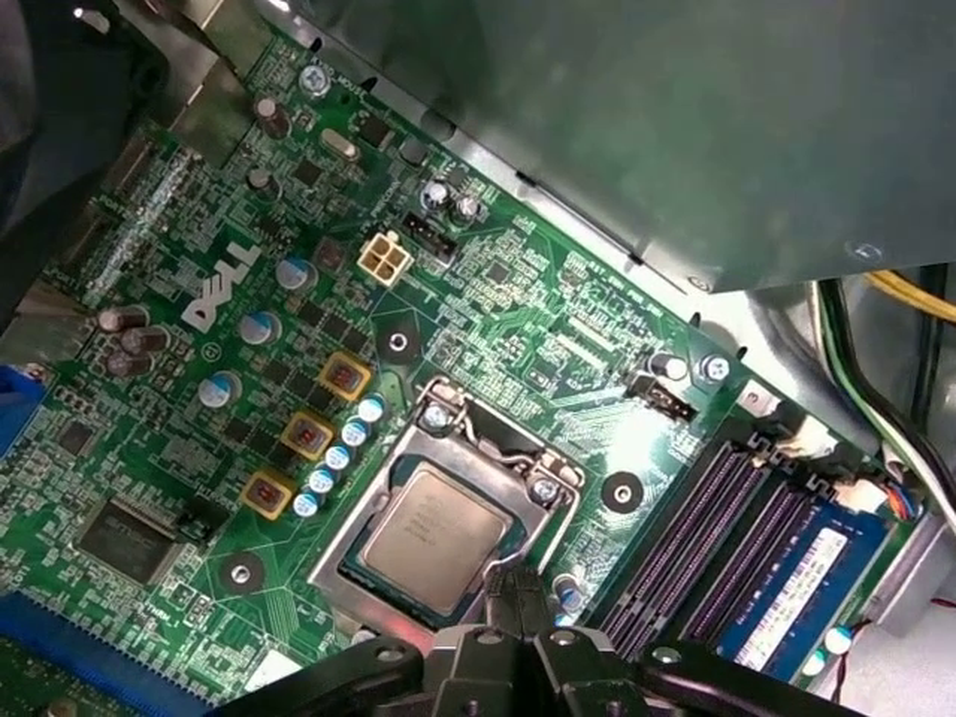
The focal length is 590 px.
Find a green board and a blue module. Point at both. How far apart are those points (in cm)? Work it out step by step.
Green board: pixel (529, 321), depth ≈ 16.2 cm
Blue module: pixel (828, 556), depth ≈ 14.9 cm
Offset in the image plane ≈ 9.7 cm
Depth offset = 16.2 - 14.9 = 1.3 cm
Total distance = √(offset in the image plane² + depth offset²) = √(9.7² + 1.3²) = 9.8 cm
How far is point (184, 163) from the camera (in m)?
0.152
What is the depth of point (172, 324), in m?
0.154
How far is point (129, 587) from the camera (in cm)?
15.6
